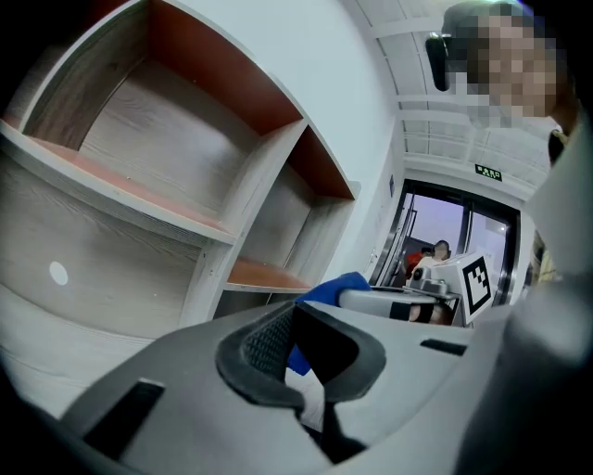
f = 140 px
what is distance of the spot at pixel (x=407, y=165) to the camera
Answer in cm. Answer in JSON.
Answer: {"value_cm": 156.3}
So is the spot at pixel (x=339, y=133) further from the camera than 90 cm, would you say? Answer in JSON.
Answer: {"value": false}
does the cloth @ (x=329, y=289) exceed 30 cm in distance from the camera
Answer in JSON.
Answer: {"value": false}
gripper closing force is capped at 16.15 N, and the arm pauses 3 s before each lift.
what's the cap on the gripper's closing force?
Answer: the closing force is capped at 16.15 N.
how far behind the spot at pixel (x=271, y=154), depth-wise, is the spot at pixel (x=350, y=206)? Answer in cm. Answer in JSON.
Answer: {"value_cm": 17.4}
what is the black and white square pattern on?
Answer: a white block-shaped object
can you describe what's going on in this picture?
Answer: this is a wide fisheye view with a grey and black gripper filling the bottom. empty wood-look shelves with reddish-brown panels are on the left, and a person with a blurred face leans in at the top right. farther back, someone is near the glass doors, and there's a white block with a black and white marker on it.
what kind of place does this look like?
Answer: it looks like an indoor room with white walls, a white ceiling and dark-framed glass doors.
